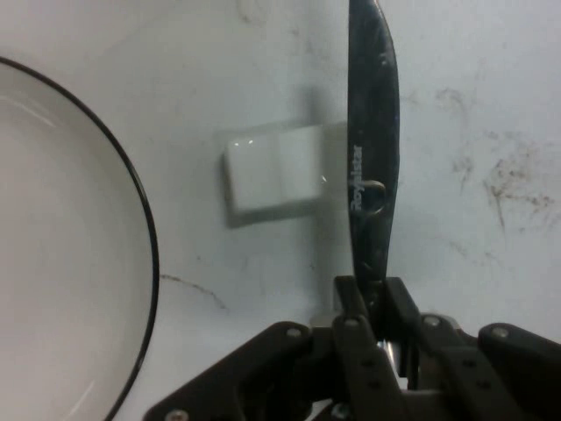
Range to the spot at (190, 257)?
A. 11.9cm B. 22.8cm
B
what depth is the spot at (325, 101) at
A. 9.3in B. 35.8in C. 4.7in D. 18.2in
A
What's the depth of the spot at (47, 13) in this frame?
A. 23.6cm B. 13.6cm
A
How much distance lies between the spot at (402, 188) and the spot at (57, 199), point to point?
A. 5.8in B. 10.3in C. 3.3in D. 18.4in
A
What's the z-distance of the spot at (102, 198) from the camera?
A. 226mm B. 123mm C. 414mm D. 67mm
A
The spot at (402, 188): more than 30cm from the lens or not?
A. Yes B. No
B
